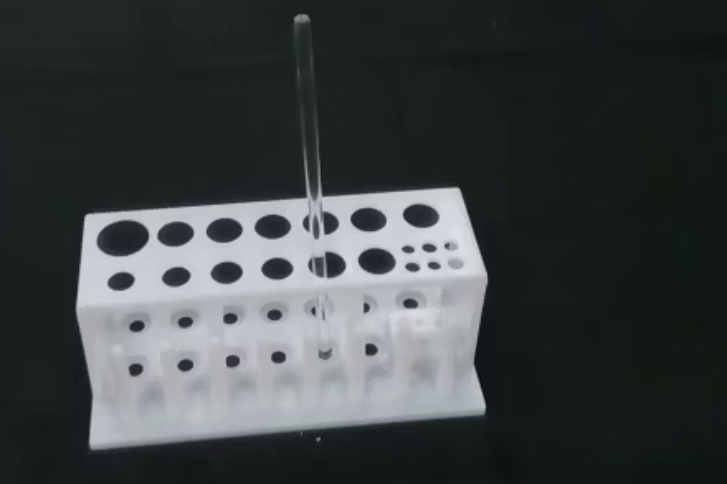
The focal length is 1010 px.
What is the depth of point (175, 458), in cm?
57.7
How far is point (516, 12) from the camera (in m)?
0.917
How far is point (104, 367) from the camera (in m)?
0.574
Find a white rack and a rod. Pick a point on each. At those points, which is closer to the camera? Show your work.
White rack: at (195, 296), depth ≈ 55.3 cm
Rod: at (303, 23), depth ≈ 47.7 cm
Comparison: 47.7 < 55.3
Closer to the camera: rod
